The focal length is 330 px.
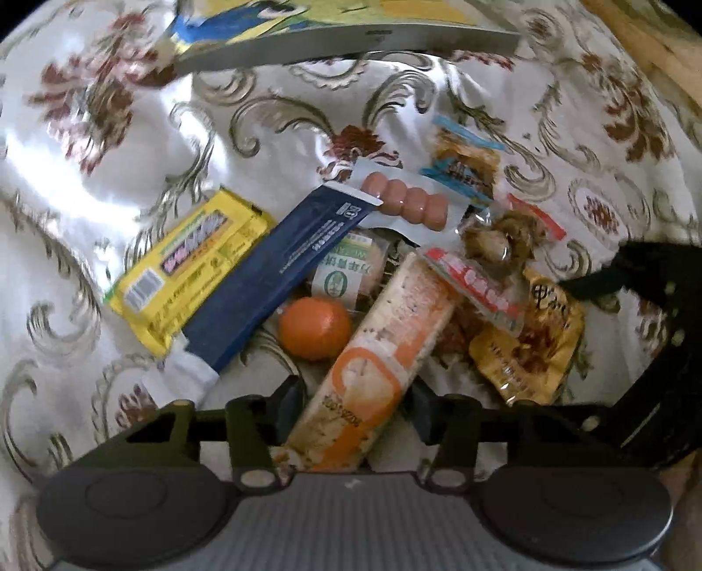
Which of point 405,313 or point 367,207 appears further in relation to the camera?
point 367,207

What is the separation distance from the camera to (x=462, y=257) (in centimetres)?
18.1

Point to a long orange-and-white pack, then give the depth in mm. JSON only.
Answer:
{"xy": [386, 333], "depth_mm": 144}

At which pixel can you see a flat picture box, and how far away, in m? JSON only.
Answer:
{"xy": [351, 39], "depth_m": 0.206}

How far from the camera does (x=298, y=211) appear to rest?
0.191 meters

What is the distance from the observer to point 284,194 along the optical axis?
0.688ft

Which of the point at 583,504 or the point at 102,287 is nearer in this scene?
the point at 583,504

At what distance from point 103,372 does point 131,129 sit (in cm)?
16.6

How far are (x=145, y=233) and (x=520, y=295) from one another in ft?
0.782

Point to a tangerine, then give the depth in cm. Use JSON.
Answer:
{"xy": [315, 327], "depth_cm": 15.8}

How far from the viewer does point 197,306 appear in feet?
0.541

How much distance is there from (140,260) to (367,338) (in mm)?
145

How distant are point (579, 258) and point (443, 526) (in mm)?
244

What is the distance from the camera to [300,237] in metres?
0.179

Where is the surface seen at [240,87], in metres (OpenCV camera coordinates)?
(-0.075, -0.145, 0.171)

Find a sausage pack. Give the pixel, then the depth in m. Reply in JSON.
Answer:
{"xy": [407, 202], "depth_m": 0.210}

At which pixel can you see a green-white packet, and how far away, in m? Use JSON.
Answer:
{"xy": [346, 272], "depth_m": 0.179}

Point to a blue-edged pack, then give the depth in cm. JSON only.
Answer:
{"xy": [464, 162], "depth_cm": 23.2}

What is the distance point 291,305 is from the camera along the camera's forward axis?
167 mm

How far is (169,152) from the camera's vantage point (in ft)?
0.578

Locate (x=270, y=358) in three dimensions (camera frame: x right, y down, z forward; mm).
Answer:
(-44, 28, 166)

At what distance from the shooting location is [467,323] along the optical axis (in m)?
0.172

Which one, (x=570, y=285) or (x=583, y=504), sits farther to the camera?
(x=570, y=285)
